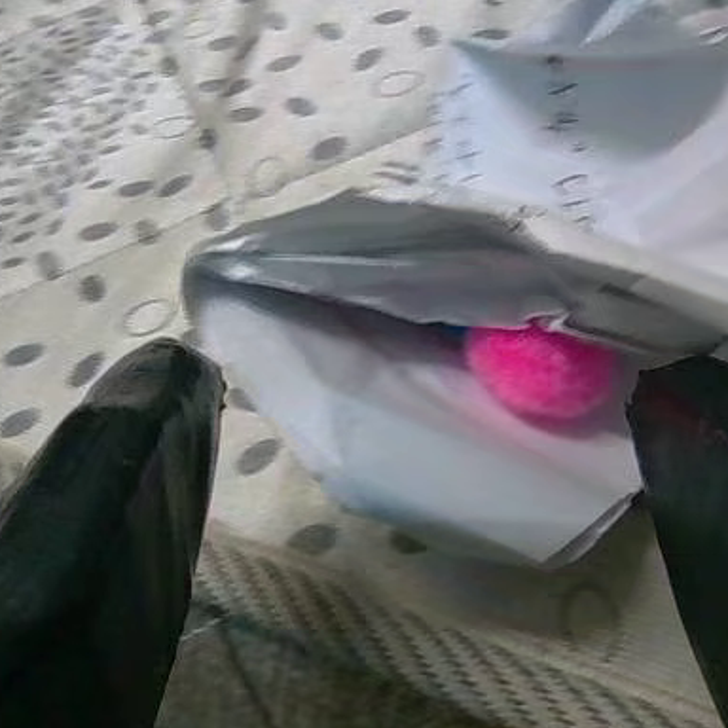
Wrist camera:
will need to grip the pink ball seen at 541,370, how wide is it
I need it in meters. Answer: 0.012
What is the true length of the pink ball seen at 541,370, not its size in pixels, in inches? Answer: 0.8
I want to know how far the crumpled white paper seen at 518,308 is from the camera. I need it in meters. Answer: 0.103
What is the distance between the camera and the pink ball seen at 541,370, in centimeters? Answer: 10.4
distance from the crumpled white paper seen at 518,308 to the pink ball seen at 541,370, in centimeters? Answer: 0.9
